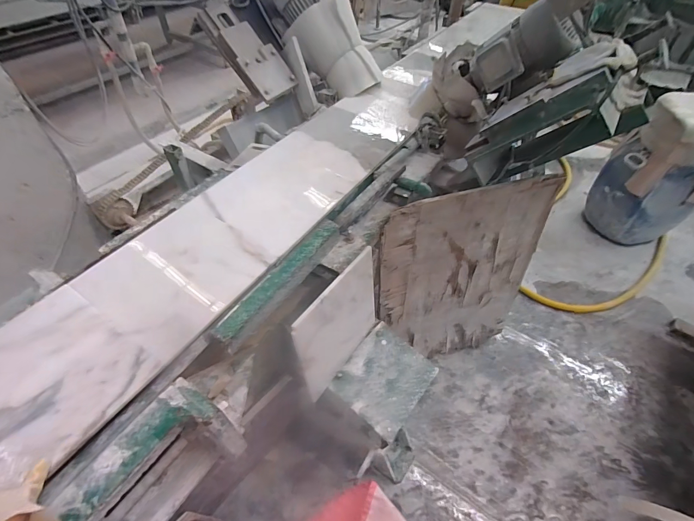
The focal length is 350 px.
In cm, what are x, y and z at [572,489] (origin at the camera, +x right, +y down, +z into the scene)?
(72.4, 73.6, 113.8)

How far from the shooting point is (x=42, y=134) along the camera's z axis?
1.354m

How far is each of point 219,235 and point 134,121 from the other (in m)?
1.902

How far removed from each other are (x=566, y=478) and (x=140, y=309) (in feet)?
4.455

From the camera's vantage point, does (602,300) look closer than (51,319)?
No

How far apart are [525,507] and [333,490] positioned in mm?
610

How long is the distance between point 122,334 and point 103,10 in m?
1.884

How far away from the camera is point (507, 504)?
1.130 m

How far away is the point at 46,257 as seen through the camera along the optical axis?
153.1 cm

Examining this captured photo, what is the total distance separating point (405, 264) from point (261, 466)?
0.853 m

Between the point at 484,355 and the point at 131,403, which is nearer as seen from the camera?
the point at 131,403

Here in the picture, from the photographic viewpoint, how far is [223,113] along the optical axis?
1811 millimetres

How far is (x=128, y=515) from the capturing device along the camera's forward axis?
0.620m

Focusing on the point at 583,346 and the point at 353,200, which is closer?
the point at 353,200

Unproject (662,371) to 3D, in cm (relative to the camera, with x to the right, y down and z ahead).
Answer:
(122.7, 43.4, 137.8)

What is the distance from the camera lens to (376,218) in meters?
0.944

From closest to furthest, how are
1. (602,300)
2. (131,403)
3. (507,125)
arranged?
(131,403)
(507,125)
(602,300)

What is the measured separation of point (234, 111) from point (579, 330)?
1.936 meters

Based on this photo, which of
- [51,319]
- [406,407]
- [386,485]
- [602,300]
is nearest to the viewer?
[51,319]

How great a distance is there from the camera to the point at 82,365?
609 mm

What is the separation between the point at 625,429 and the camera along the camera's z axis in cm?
126.5

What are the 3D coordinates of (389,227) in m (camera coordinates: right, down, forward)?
(0.111, -0.086, 0.929)

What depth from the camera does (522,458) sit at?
118.7 cm
